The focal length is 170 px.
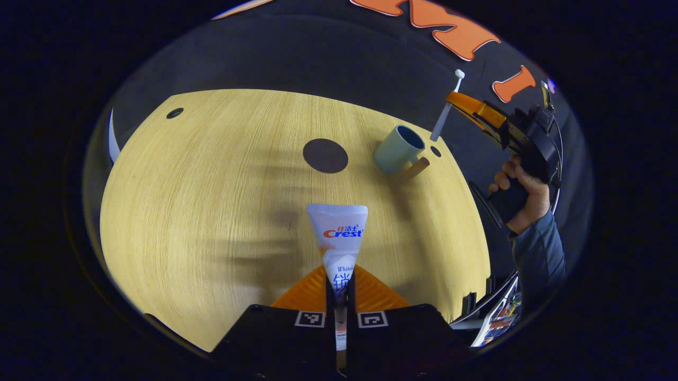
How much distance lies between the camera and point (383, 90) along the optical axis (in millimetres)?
404

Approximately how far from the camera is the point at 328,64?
1.059ft

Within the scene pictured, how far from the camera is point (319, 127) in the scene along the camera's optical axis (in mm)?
318

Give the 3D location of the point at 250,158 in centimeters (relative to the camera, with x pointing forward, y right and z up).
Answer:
(23.2, -13.4, 6.0)

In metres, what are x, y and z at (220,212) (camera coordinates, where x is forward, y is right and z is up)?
(0.180, -0.152, -0.030)

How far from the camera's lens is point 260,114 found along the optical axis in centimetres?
28.6

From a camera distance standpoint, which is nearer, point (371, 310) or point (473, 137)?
point (371, 310)

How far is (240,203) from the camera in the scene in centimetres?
19.6

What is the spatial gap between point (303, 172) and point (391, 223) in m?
0.168

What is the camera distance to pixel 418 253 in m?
0.252

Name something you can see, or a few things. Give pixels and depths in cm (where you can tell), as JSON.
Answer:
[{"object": "cup", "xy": [398, 150]}, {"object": "toothpaste", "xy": [339, 238], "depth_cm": 10.2}]

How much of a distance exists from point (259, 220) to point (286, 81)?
1.403 ft

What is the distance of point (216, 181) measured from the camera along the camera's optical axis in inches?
7.73

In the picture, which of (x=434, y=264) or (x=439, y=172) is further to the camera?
(x=439, y=172)

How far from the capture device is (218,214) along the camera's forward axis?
178 millimetres

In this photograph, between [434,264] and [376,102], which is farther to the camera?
[376,102]

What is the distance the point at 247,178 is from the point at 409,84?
52.0cm

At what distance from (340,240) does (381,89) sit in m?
0.499
